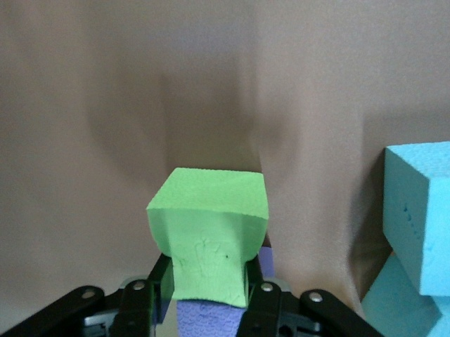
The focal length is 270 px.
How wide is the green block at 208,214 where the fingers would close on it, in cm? about 5.7 cm
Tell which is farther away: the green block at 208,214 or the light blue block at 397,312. the light blue block
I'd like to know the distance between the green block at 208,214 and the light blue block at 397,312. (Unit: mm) about 132 mm
